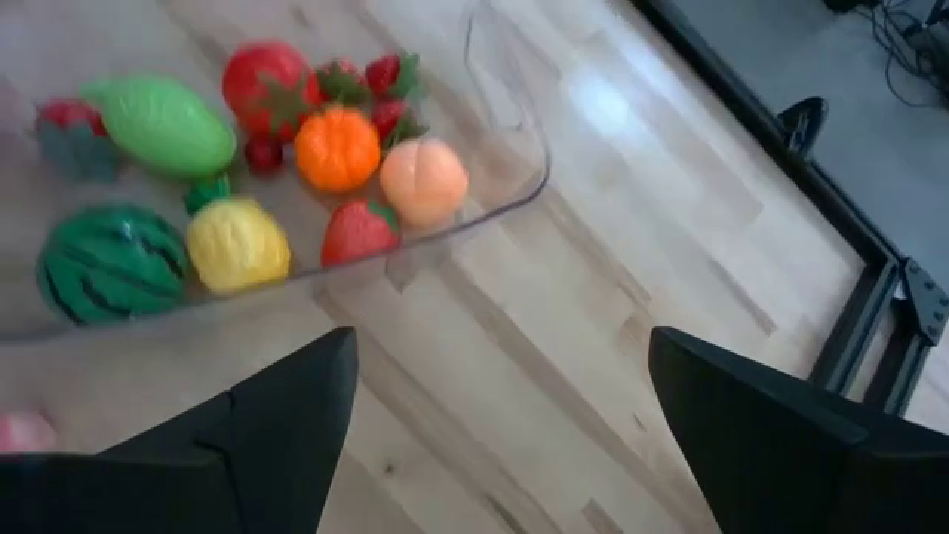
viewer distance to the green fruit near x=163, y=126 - 25.8 cm
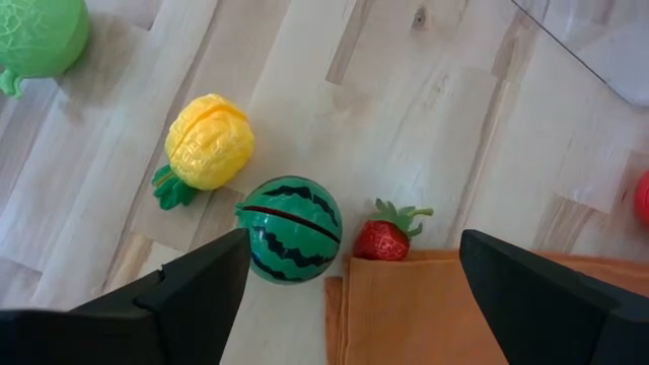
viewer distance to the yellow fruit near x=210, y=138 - 18.7 cm
